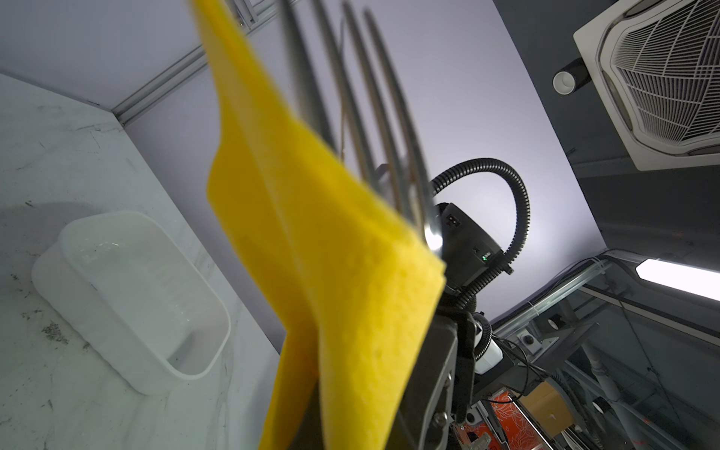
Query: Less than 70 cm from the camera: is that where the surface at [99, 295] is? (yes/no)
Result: yes
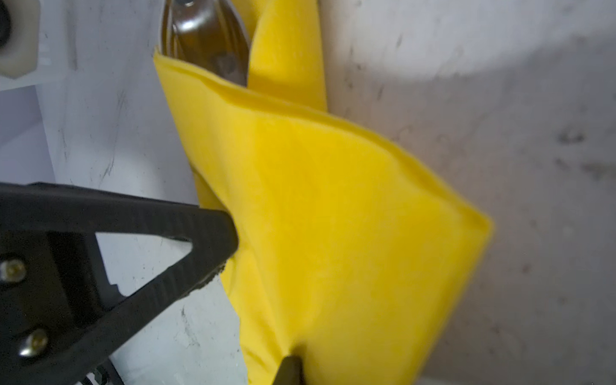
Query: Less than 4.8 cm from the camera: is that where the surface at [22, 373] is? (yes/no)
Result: no
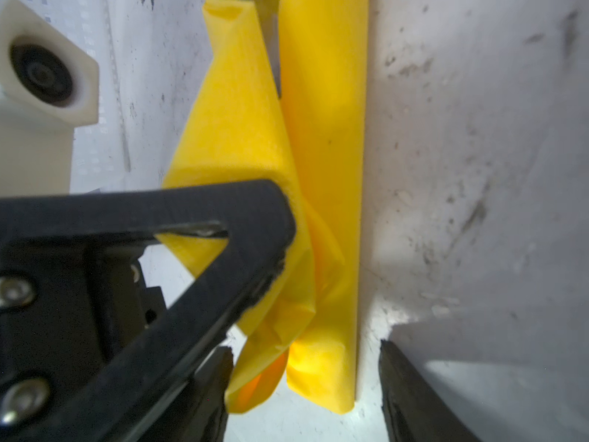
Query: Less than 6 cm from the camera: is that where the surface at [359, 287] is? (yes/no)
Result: no
